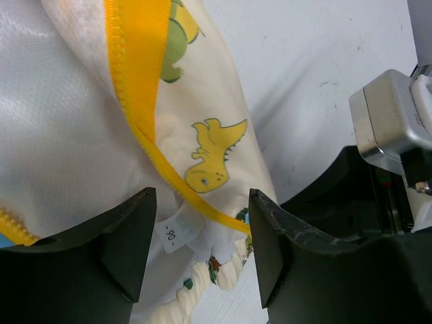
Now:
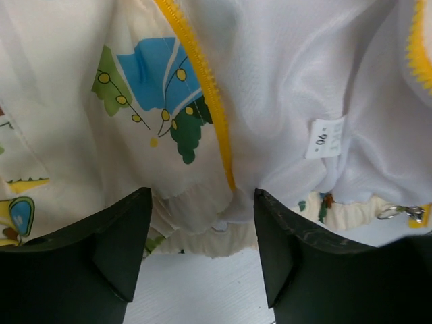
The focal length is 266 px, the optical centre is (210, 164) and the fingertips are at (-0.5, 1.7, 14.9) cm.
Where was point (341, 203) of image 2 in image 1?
[225, 263]
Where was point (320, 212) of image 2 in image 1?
[211, 276]
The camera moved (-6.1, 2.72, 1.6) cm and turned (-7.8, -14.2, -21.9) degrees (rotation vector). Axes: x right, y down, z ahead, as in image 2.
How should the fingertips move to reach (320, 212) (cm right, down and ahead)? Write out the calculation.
In image 1: (211, 276)
Lens distortion: small
With the camera's turn undone = (211, 276) rotated by (7.8, 14.2, 21.9) degrees = (241, 242)
Parallax in x = 241 - 320 = -79 px
Pixels from centre = 241 - 210 = 31 px
Depth = (focal length * move right - pixels from centre * move ahead) / parallax = (266 * (-6.1) - 31 * 1.6) / (-79) = (-1622.6 - 49.6) / (-79) = -1672.2 / (-79) = 21.2 cm
Right of the camera = (x - centre x) * depth / focal length = (320 - 210) * 21.2 / 266 = 8.8 cm
Down from the camera = (y - centre y) * depth / focal length = (212 - 164) * 21.2 / 266 = 3.8 cm
Offset = (right, down, depth) - fingertips = (8.8, 3.8, 21.2) - (-0.5, 1.7, 14.9) = (9.3, 2.1, 6.3) cm
Between the fingers? no
